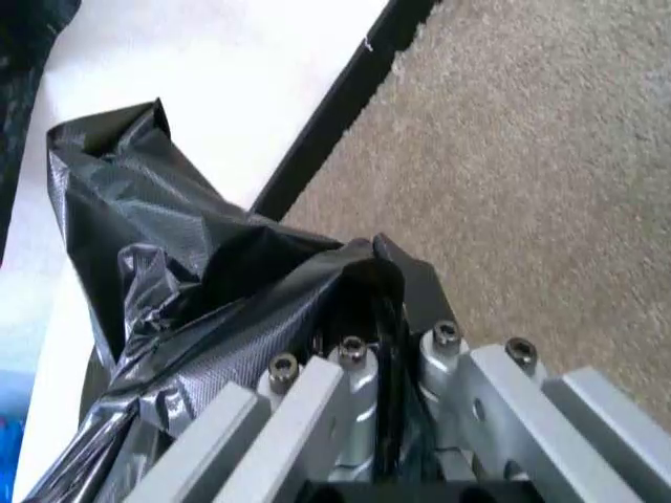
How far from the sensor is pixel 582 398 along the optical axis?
0.234 feet

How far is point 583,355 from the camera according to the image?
0.834 feet

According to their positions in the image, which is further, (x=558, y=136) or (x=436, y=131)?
(x=436, y=131)

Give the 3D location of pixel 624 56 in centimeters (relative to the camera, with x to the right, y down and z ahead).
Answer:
(23.5, -12.0, 26.9)

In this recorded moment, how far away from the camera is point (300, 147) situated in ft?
1.525

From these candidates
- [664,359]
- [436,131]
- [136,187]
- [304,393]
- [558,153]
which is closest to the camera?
[304,393]

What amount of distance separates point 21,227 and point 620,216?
60.7cm

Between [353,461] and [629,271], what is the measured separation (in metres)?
0.261

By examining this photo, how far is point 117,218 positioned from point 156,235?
0.016 metres

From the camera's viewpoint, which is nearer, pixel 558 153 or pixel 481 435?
pixel 481 435

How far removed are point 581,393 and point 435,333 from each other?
34 mm

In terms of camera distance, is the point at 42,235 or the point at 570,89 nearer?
the point at 570,89

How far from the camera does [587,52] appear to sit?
287mm

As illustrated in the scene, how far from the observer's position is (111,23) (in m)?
0.313

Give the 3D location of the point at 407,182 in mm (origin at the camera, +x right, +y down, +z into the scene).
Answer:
(87, -62, 388)

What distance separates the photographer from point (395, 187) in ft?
1.302

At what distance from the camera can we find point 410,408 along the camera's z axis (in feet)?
0.328

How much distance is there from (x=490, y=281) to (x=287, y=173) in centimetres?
29.0

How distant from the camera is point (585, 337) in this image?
255mm

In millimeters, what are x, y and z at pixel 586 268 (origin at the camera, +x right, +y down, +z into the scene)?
(199, 8, 262)

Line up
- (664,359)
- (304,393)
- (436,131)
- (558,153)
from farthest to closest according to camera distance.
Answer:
(436,131)
(558,153)
(664,359)
(304,393)

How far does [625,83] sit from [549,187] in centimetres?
7.7

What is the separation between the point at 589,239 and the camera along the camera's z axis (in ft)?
0.866
